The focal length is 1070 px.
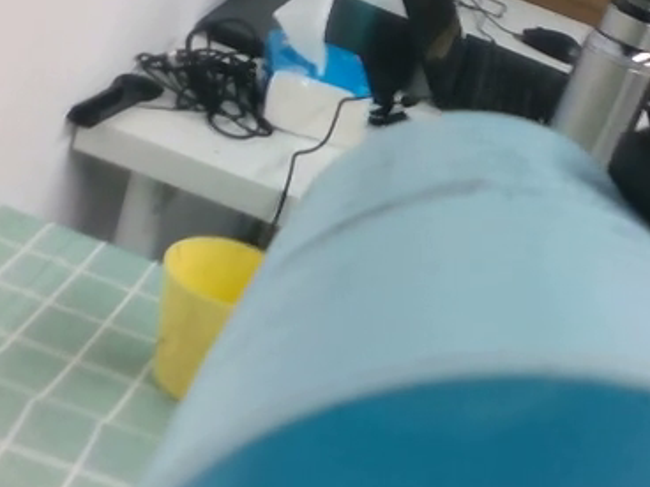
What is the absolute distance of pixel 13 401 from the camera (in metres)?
0.62

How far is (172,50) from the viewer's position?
1.20 metres

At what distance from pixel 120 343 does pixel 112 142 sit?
0.35 m

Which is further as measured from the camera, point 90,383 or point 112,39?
point 112,39

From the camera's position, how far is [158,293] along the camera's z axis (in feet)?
2.51

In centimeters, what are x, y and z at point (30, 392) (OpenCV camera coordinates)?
(-16.7, 8.5, 62.9)

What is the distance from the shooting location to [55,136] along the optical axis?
0.94m

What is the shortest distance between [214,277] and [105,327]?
84 millimetres

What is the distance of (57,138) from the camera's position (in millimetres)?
945

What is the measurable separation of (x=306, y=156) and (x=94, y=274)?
14.73 inches

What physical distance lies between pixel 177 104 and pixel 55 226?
0.33m

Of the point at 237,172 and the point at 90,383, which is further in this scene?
the point at 237,172

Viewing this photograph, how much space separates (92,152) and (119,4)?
0.14 meters

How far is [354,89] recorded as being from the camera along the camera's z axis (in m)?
1.19

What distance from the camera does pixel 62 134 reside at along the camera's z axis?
0.96 meters

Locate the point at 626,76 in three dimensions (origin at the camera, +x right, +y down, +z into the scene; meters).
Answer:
(0.267, -0.148, 0.942)

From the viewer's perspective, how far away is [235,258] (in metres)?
0.69

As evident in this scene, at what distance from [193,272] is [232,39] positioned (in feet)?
2.20

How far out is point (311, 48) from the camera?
47.61 inches

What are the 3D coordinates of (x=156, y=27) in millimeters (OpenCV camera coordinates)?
(-172, -222, 1114)
